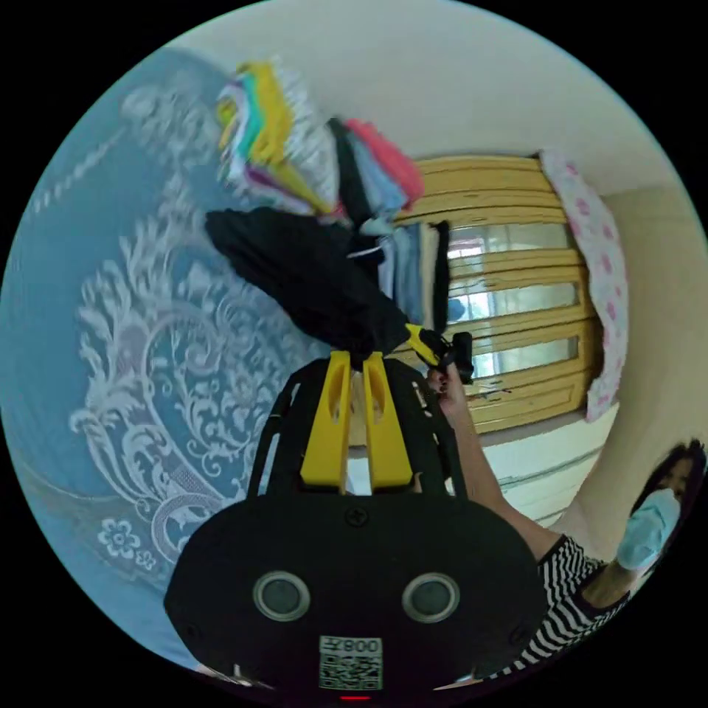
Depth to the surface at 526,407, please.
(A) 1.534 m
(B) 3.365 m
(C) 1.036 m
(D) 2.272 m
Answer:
(C)
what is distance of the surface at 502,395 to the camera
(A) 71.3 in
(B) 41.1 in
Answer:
(B)
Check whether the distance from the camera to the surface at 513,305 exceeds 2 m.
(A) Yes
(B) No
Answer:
(B)
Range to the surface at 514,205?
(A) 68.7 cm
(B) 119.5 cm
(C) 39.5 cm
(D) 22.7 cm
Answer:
(A)
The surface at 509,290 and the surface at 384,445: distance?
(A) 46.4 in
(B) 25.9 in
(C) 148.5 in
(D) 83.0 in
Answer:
(A)
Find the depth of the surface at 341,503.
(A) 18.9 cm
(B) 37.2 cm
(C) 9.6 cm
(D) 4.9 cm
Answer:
(D)
